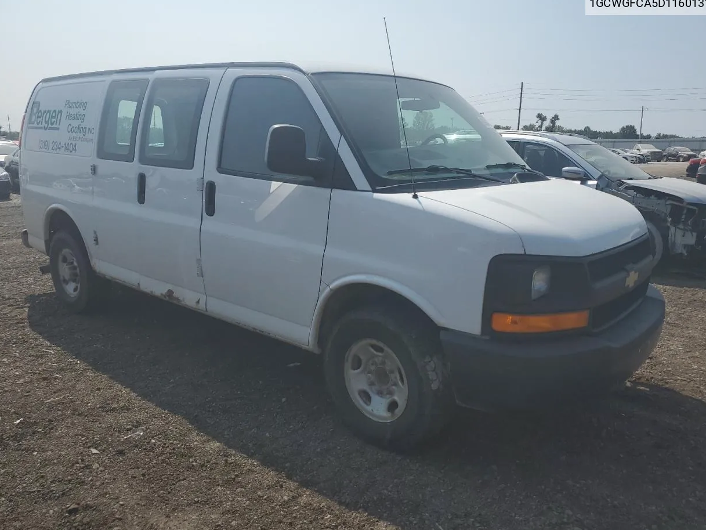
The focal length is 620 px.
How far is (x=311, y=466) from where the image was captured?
3.39m

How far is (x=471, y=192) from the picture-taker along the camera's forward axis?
340cm

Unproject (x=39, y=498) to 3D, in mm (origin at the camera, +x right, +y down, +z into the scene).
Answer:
(-1572, 1168, 3095)

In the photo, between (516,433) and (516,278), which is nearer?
(516,278)

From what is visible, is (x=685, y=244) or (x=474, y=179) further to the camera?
(x=685, y=244)

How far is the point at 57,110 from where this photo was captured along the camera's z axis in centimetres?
595

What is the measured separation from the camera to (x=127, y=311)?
20.2ft

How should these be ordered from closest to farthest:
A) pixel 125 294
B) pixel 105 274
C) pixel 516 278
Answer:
pixel 516 278, pixel 105 274, pixel 125 294

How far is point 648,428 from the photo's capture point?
3763 millimetres

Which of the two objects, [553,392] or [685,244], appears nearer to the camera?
[553,392]

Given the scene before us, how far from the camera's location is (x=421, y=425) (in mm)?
3267

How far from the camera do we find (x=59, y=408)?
13.3 ft

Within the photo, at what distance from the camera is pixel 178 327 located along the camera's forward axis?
574 cm

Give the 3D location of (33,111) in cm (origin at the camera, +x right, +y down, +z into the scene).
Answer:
(-324, -156, 626)

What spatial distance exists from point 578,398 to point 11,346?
449 centimetres

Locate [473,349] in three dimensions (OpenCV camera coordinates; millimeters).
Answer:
(573, 401, 2957)

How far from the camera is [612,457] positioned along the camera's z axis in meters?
3.45

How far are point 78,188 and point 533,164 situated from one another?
5.75 meters

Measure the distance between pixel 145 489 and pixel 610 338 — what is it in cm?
249

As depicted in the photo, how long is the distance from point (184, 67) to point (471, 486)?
3536mm

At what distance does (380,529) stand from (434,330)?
1.00m

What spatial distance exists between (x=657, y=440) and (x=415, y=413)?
1.52 meters

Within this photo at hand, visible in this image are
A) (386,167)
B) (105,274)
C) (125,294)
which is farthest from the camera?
(125,294)
